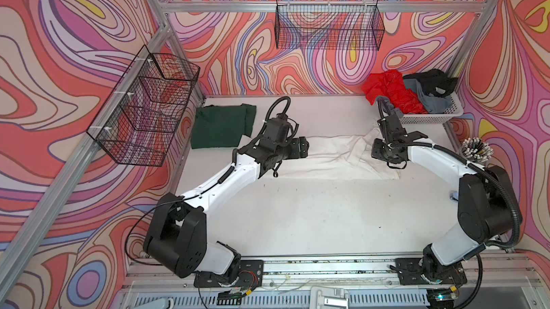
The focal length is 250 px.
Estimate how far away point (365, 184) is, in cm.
94.0
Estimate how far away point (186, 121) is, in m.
1.15
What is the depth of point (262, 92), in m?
1.27
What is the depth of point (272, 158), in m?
0.63
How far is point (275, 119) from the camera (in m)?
0.69
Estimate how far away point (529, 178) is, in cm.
75.6
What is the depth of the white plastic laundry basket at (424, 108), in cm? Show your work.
True size ~ 14.4 cm
Endpoints: (424, 92), (424, 124)
Apparent size = 124 - 92 = 32 px
Distance from the camera = focal length * true size / apparent size = 250 * 14.4 / 32 = 112.5 cm
